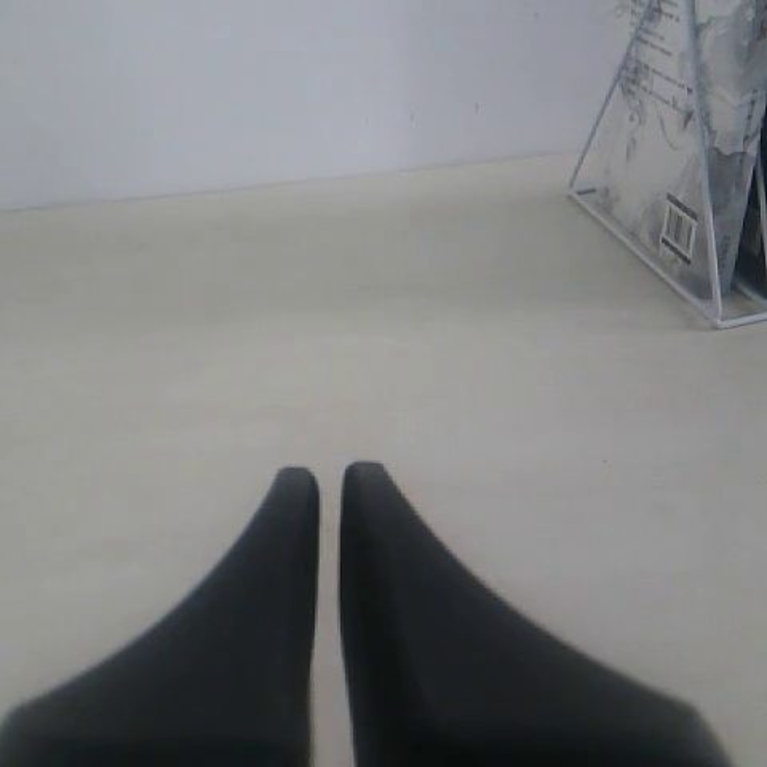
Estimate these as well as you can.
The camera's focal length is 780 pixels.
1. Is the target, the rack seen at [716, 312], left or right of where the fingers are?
right
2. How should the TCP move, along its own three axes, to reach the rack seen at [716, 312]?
8.8 in right, then 2.7 in down, then 13.2 in forward
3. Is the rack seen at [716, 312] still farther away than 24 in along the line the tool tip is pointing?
No
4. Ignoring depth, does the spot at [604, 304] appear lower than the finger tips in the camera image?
No
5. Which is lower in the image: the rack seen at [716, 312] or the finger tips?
The finger tips
